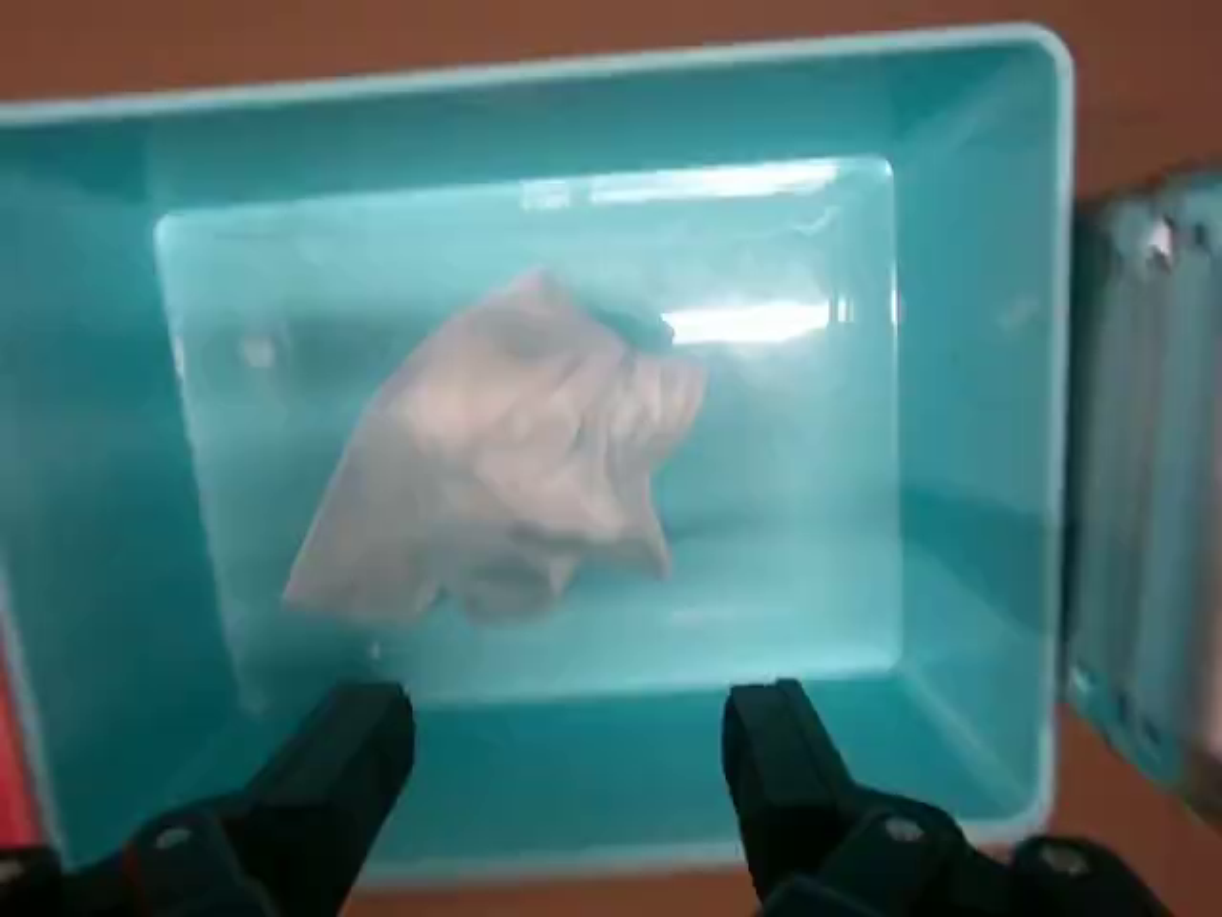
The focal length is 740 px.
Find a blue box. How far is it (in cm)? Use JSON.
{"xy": [837, 211], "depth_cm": 29.1}
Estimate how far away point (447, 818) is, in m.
0.26
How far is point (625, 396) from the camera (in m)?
0.28
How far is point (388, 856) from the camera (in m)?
0.25
